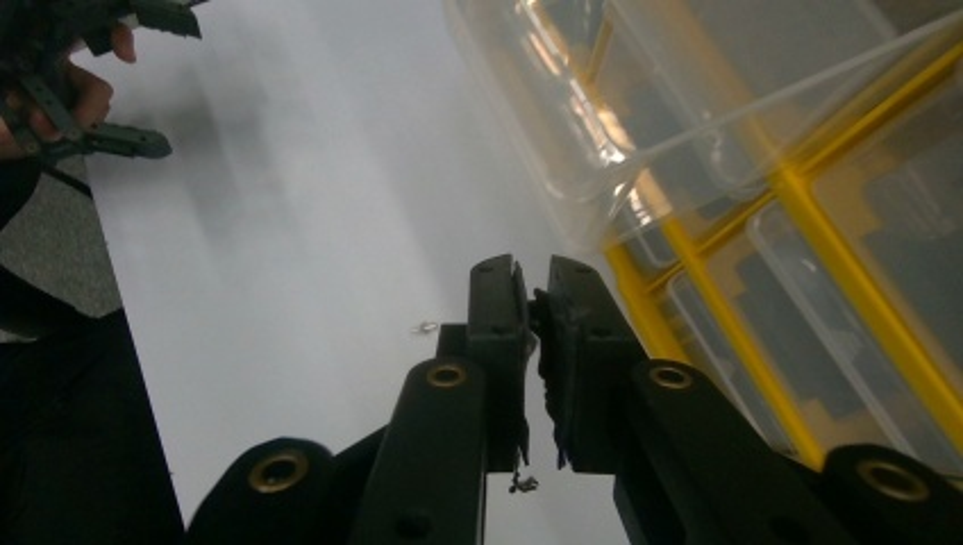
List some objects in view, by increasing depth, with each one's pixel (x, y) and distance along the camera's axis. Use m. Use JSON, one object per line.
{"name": "clear plastic container", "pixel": [895, 200], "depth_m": 0.151}
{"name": "clear plastic container", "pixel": [793, 264], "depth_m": 0.189}
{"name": "clear plastic container", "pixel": [702, 339], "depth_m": 0.283}

